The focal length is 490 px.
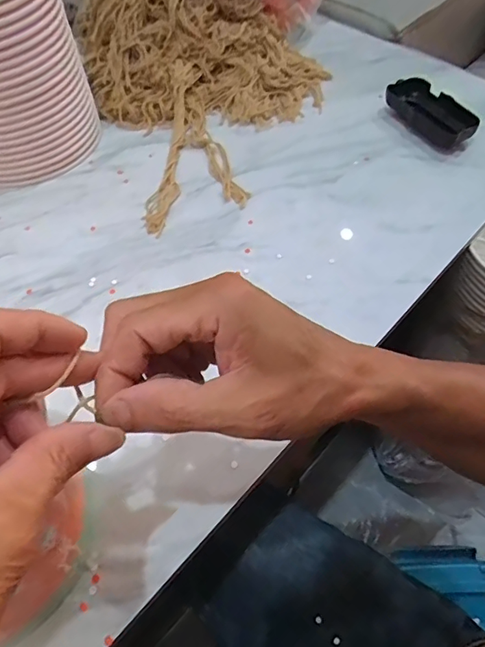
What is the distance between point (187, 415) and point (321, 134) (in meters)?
0.44

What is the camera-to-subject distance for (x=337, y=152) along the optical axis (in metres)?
0.53

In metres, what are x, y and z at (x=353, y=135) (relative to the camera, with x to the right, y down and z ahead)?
(0.126, -0.213, 0.549)

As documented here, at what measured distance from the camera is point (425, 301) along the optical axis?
53.8 cm

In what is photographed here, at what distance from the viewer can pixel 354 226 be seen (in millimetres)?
457

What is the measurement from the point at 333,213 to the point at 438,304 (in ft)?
0.54

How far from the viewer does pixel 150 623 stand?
781 millimetres

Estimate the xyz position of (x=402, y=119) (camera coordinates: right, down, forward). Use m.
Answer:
(0.183, -0.233, 0.548)

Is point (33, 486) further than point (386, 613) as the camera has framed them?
No

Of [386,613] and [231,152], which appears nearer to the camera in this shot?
[386,613]

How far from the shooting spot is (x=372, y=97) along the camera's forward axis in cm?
59.0

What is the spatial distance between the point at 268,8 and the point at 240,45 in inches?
3.14

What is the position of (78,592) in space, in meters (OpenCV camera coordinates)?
(-0.099, 0.163, 0.298)

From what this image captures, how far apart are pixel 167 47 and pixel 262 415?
507 mm

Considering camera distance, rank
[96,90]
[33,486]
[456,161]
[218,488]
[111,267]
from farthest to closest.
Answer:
1. [96,90]
2. [456,161]
3. [111,267]
4. [218,488]
5. [33,486]

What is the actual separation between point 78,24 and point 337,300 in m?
0.56

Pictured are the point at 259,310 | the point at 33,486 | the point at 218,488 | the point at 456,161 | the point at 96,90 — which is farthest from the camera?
the point at 96,90

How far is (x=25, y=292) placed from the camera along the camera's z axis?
0.43m

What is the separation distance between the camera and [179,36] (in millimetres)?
558

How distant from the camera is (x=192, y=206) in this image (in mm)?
483

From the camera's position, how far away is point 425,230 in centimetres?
46.2

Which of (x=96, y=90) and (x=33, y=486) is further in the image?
(x=96, y=90)

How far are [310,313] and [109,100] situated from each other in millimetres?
353
